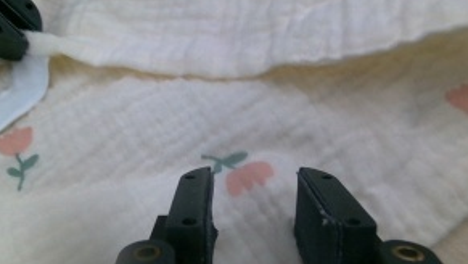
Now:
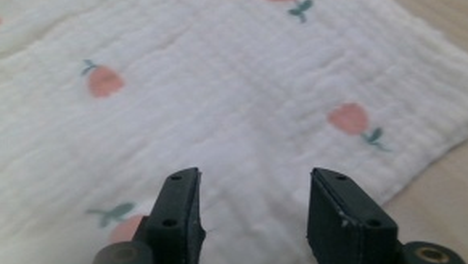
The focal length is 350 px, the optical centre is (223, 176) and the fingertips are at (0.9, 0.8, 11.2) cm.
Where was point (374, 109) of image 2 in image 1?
out of view
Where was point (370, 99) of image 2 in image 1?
out of view
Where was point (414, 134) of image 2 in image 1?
out of view
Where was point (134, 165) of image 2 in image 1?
[251, 116]
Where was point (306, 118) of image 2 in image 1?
[423, 93]
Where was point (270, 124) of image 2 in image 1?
[386, 96]
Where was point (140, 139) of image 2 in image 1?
[258, 93]
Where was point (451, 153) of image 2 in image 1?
out of view
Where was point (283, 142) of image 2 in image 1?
[399, 114]
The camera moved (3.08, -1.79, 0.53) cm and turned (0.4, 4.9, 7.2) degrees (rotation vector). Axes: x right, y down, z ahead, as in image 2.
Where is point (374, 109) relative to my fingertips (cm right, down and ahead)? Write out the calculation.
In image 1: out of view, so can't triangulate
Estimated depth ≈ 14.0 cm
Right of the camera = (x − centre x) × depth ÷ focal length = (374 − 223) × 14.0 ÷ 350 = 6.0 cm
Down from the camera = (y − centre y) × depth ÷ focal length = (109 − 176) × 14.0 ÷ 350 = -2.7 cm
Offset = (right, down, depth) − fingertips = (6.0, -2.7, 14.0) − (0.9, 0.8, 11.2) = (5.1, -3.5, 2.8) cm
Between the fingers? no
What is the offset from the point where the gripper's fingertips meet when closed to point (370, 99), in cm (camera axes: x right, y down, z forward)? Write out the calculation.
In image 1: out of view, so can't triangulate
Estimated depth ≈ 14.2 cm
Right of the camera = (x − centre x) × depth ÷ focal length = (370 − 223) × 14.2 ÷ 350 = 6.0 cm
Down from the camera = (y − centre y) × depth ÷ focal length = (99 − 176) × 14.2 ÷ 350 = -3.1 cm
Offset = (right, down, depth) − fingertips = (6.0, -3.1, 14.2) − (0.9, 0.8, 11.2) = (5.1, -3.9, 3.0) cm
Between the fingers? no
